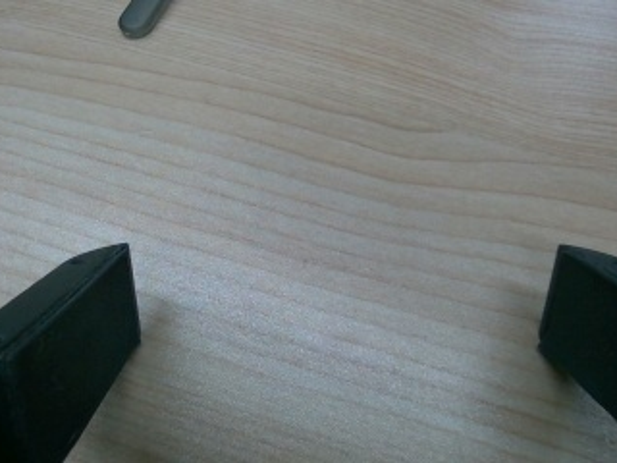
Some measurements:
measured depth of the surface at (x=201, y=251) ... 10.5 cm
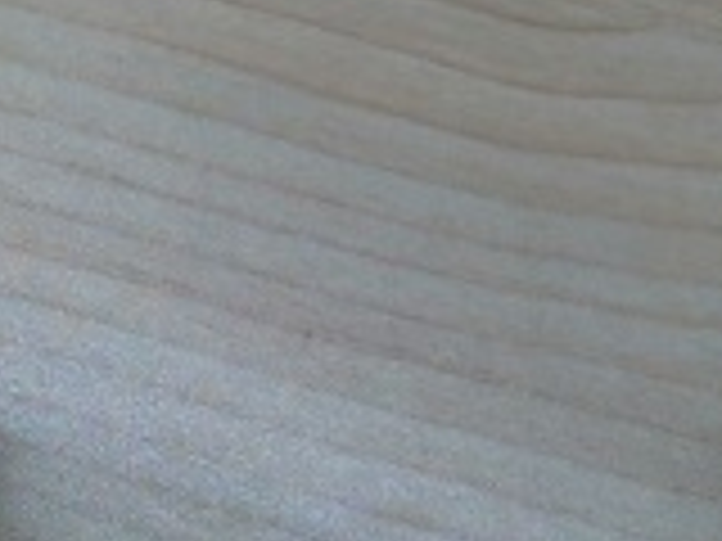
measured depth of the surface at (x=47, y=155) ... 11.2 cm
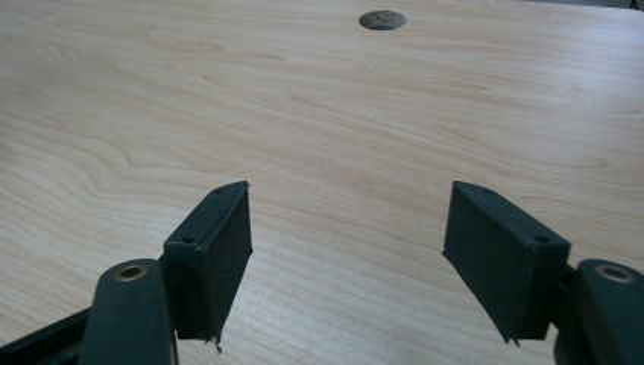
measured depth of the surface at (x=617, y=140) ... 20.8 cm
